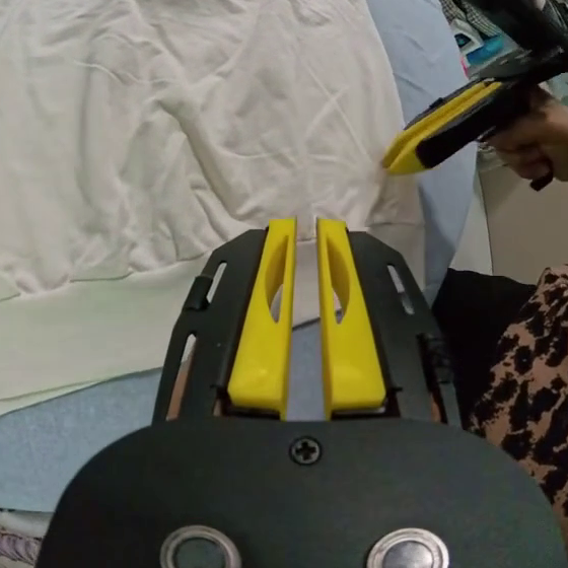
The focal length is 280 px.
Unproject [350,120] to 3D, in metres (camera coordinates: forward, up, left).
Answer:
(0.242, 0.158, -0.064)

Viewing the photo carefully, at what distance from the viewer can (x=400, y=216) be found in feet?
0.845

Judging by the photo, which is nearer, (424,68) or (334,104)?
(334,104)

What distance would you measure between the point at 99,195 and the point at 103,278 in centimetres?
5.2

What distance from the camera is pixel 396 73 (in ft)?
0.916

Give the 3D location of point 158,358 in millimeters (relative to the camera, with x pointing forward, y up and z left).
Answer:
(178, -51, 82)

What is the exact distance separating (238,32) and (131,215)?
0.630 feet

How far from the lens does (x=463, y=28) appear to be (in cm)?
81.0

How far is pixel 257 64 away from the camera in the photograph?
19.9cm

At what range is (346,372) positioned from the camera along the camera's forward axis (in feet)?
0.232

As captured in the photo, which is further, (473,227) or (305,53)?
(473,227)

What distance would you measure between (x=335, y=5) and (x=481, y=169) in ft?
6.751

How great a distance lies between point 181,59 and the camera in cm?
17.1

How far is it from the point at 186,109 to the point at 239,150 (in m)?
0.050

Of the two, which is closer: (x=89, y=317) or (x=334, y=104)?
(x=89, y=317)

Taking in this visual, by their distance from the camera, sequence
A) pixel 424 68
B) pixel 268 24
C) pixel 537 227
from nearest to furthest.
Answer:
pixel 268 24, pixel 424 68, pixel 537 227

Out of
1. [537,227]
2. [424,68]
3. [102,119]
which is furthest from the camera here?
[537,227]

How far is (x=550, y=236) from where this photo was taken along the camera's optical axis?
1.377 metres

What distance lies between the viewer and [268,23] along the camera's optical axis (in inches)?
7.95

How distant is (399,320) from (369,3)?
1.484ft

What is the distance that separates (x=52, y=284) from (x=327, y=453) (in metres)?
0.180

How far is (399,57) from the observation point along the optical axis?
28.4 cm

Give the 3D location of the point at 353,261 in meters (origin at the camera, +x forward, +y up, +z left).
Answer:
(0.098, 0.008, -0.024)
